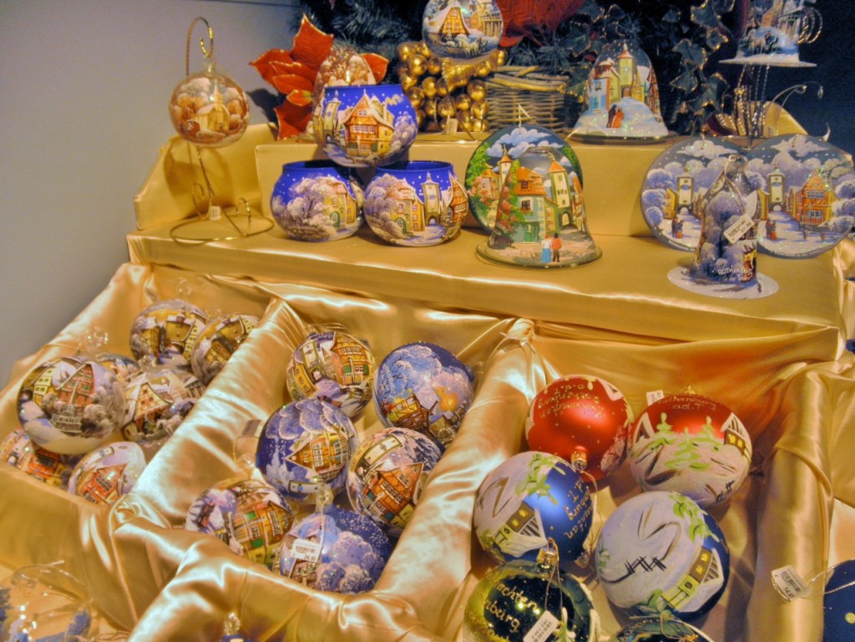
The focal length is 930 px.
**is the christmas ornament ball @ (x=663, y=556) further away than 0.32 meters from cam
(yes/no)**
yes

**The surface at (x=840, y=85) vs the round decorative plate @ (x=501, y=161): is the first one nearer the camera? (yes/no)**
no

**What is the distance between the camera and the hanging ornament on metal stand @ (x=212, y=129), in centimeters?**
roughly 91.7 centimeters

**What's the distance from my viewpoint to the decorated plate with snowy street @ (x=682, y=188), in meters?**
roughly 0.847 meters

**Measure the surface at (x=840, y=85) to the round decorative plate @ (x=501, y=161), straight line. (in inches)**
roughly 19.4 inches

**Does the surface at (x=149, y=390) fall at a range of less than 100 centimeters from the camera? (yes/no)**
yes

